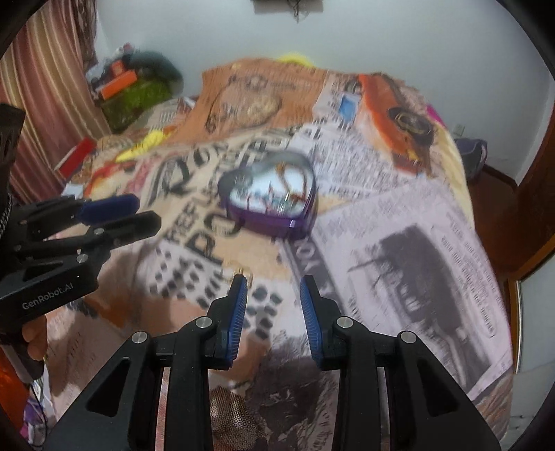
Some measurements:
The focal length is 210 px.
1. From where the camera sits, does pixel (369, 266) lie nearer than pixel (324, 313)? (yes/no)
No.
2. Check: pixel (335, 110) nearer than 11 inches to camera? (yes/no)
No.
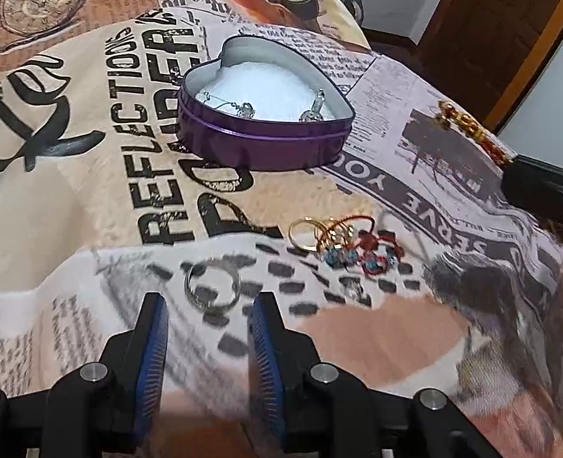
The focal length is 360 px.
3. From where the camera sits, does pixel (302, 109) lie nearer than pixel (289, 371)? (yes/no)
No.
4. Check: pixel (66, 402) nearer than 1.7 inches to camera? (yes/no)
No.
